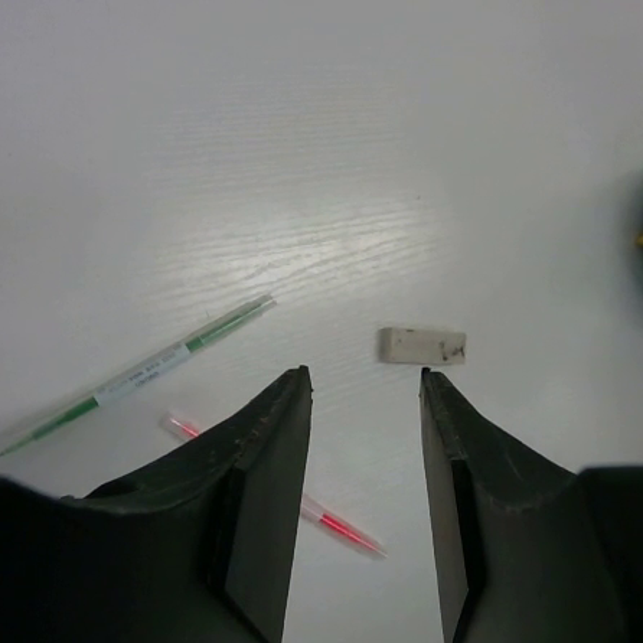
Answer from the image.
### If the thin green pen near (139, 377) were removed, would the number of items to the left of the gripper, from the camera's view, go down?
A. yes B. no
A

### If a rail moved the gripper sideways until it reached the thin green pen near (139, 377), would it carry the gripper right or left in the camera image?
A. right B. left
B

